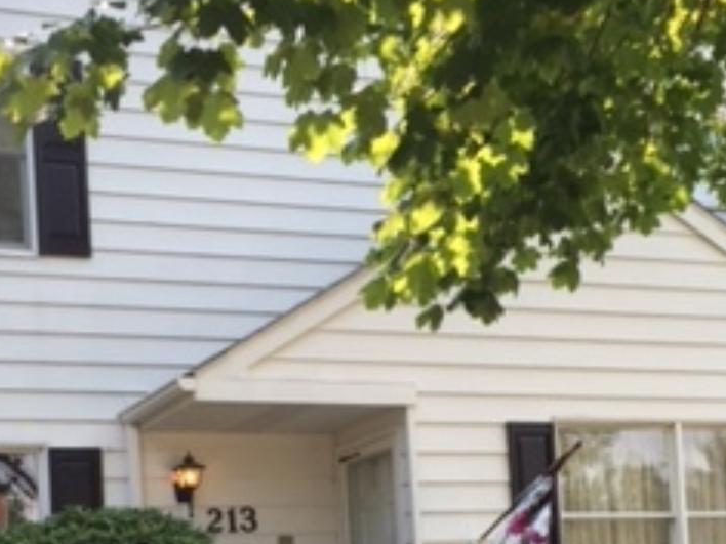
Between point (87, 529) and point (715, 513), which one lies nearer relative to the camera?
point (87, 529)

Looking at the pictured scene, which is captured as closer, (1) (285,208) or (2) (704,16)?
(2) (704,16)

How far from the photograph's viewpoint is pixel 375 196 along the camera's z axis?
50.2ft

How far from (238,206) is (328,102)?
19.0ft

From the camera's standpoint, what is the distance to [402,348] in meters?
14.1

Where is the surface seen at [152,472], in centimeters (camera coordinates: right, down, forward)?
(-148, 141, 1415)

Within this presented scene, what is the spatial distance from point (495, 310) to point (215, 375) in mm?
3824

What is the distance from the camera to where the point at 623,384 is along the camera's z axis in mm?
14931

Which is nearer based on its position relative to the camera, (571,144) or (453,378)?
(571,144)

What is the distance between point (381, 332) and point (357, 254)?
1330 mm

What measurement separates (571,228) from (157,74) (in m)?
5.76

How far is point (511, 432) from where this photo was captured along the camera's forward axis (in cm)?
1439

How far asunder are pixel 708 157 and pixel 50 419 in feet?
17.7

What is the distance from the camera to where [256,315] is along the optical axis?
48.0 feet

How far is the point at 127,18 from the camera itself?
49.6 ft

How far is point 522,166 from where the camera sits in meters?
9.46

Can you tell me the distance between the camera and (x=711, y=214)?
15.9 meters

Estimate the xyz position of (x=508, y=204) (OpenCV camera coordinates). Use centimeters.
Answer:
(68, -32, 941)

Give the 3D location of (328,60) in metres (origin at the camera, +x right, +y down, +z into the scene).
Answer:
(-0.14, -0.89, 8.48)

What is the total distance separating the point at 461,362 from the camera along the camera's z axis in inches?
562

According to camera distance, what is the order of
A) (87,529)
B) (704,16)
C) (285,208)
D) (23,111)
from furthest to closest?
(285,208), (87,529), (704,16), (23,111)

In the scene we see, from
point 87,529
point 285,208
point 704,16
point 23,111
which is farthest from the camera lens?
point 285,208

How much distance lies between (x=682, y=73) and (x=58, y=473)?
232 inches
